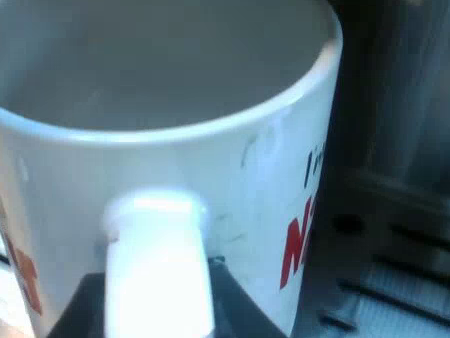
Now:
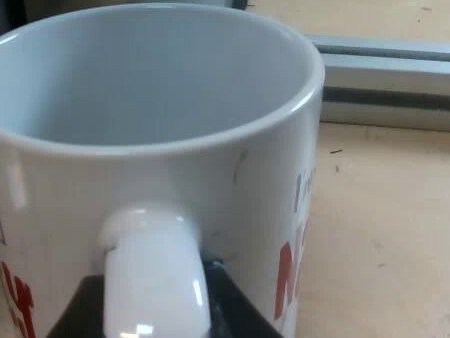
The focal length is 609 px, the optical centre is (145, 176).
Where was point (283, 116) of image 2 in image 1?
moved
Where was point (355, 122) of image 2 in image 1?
out of view
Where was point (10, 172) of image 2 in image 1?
moved
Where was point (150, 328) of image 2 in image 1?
moved
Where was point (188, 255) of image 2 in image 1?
moved
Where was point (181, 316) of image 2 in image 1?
moved
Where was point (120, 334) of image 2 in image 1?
moved
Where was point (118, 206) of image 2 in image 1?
moved
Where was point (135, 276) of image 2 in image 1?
moved
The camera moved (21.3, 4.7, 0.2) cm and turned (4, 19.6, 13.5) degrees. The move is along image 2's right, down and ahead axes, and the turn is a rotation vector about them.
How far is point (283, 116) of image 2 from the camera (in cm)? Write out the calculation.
Match in image 1: it moved, so can't triangulate
Depth by eye ≈ 11.9 cm
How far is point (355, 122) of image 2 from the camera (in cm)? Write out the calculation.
Match in image 1: out of view, so can't triangulate
Depth by eye ≈ 28.6 cm
